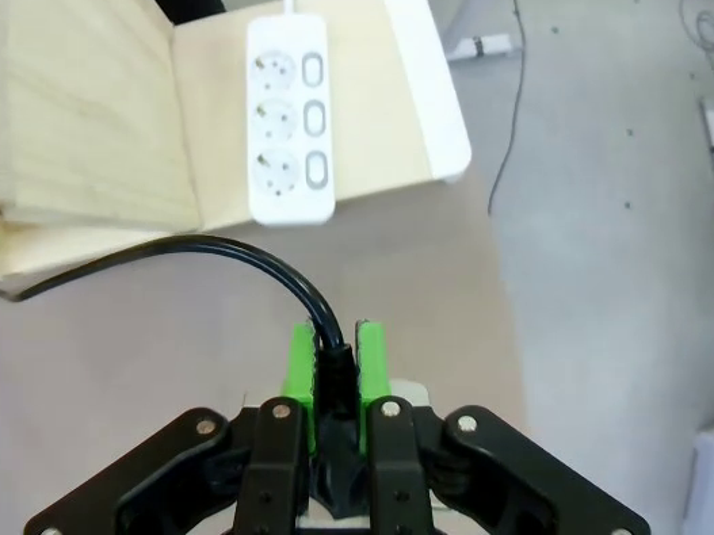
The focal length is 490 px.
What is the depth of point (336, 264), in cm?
47.3
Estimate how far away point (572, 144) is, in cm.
140.7
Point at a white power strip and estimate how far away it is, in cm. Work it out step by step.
Location: (289, 118)
Endpoints: (247, 103), (330, 99)
Apparent size = √((330 − 247)² + (103 − 99)²) = 83 px
Physical size ≈ 6.8 cm
Distance = focal length × physical size / apparent size = 490 × 6.8 / 83 = 40.1 cm
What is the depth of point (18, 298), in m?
0.469
